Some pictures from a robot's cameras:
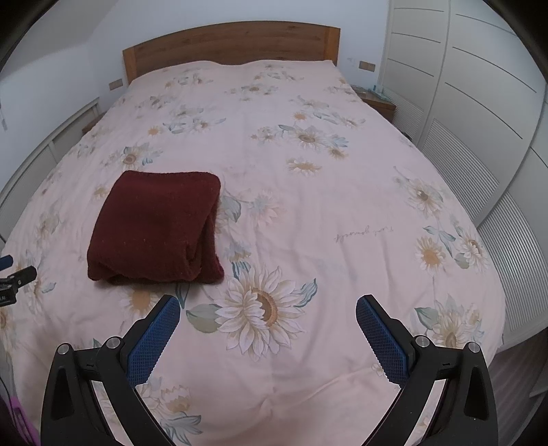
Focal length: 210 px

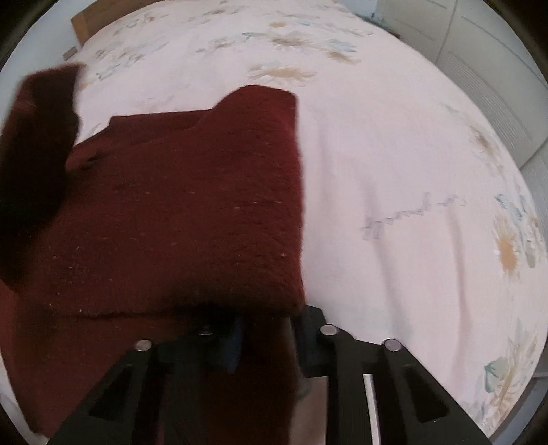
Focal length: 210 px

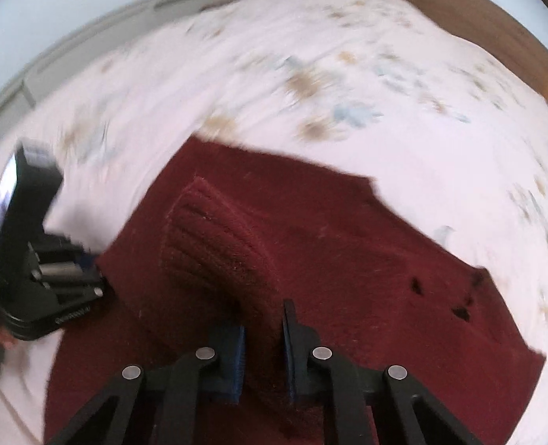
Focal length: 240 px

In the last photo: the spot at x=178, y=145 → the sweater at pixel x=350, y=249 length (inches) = 8.2
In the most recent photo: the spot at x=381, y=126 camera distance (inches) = 11.2
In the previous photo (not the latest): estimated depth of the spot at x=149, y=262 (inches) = 4.2
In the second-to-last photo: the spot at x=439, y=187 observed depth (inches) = 5.7
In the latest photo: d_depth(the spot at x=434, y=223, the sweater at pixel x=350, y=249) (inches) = 1.4
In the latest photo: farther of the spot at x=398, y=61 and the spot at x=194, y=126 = spot at x=398, y=61
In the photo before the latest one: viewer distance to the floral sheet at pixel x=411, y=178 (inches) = 5.8
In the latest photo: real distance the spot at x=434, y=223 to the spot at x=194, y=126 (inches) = 11.4
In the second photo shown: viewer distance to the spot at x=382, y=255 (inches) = 4.9
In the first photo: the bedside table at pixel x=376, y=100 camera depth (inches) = 52.0
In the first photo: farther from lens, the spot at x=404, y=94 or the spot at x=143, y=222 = spot at x=404, y=94
